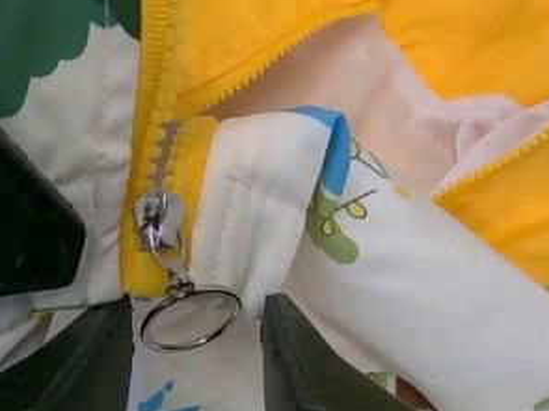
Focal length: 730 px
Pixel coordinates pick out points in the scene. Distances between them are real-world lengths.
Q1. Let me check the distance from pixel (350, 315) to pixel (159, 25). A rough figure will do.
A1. 96 mm

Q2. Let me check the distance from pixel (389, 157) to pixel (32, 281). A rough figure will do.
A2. 203 mm

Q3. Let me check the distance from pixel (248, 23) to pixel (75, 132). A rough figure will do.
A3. 179 mm

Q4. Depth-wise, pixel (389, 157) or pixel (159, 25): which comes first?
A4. Pixel (159, 25)

